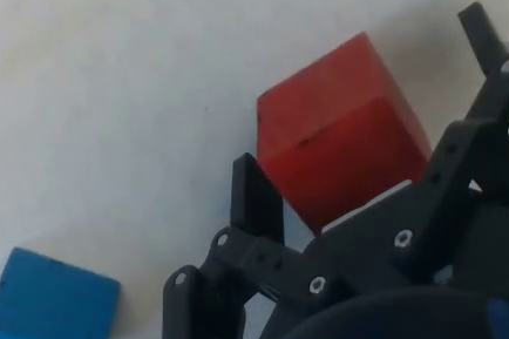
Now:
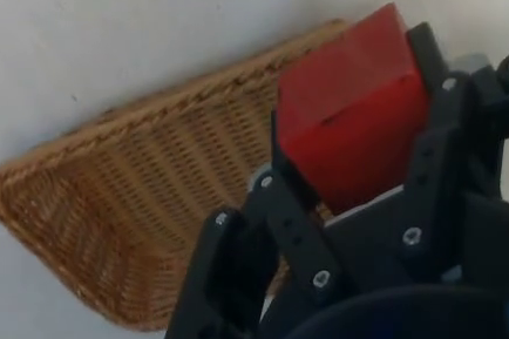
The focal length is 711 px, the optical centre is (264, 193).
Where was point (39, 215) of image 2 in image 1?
out of view
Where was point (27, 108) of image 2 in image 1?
out of view
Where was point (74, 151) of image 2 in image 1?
out of view
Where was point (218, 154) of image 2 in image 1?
out of view
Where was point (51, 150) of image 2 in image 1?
out of view
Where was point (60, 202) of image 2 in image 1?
out of view
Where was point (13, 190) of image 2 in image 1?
out of view
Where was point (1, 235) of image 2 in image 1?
out of view
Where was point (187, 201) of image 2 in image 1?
out of view
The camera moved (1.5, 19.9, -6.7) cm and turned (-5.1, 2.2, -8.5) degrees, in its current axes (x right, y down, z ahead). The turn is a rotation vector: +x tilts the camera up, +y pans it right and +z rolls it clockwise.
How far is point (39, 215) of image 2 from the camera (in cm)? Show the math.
Same point in image 1: out of view, so can't triangulate
Estimated depth ≈ 50.9 cm
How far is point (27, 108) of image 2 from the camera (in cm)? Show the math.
Same point in image 1: out of view, so can't triangulate
Estimated depth ≈ 51.2 cm
